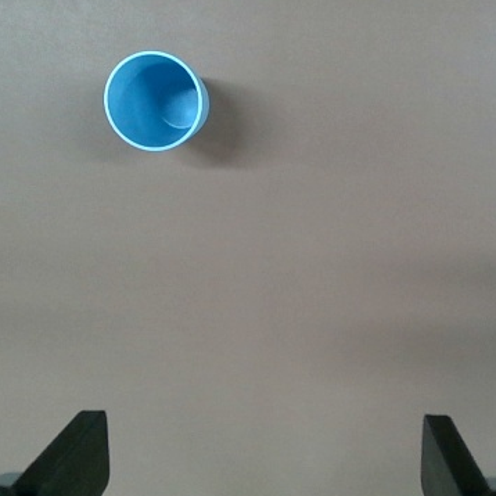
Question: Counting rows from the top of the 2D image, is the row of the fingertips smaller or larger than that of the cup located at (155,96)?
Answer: larger

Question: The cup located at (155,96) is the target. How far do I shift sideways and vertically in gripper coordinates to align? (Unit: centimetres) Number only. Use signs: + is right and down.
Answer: -12.8, -14.7

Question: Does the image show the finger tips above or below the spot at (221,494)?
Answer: above

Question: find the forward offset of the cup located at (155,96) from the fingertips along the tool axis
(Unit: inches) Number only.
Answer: 14.4

